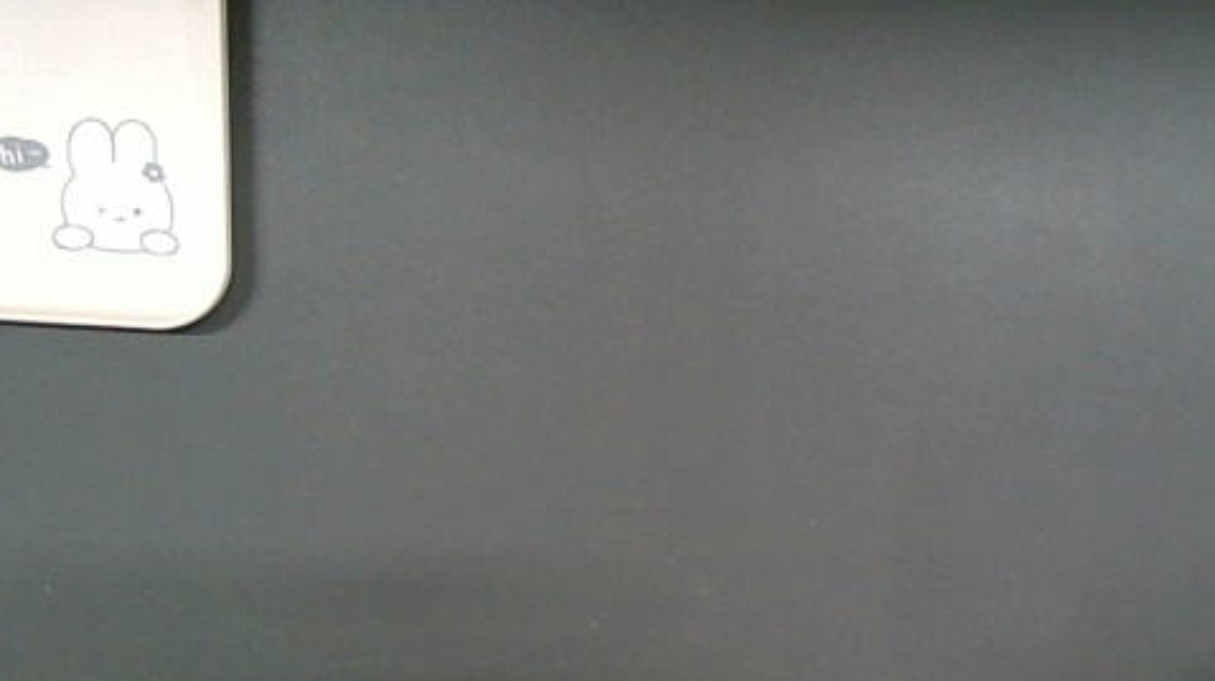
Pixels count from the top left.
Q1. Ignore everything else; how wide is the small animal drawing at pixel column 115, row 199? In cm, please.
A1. 4.8

